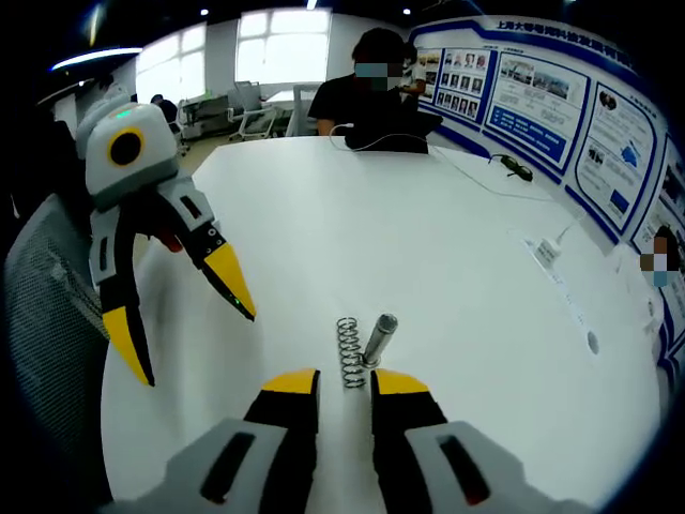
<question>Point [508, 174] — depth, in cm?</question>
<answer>59 cm, roughly.</answer>
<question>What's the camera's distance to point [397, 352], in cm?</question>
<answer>Point [397, 352] sits about 16 cm away.</answer>
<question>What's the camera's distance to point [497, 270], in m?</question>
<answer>Around 0.24 m.</answer>
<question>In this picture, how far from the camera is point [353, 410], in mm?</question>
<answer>The camera is 129 mm from point [353, 410].</answer>
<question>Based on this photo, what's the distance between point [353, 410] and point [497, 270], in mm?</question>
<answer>I'd say 234 mm.</answer>
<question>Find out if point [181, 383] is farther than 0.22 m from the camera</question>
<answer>No.</answer>
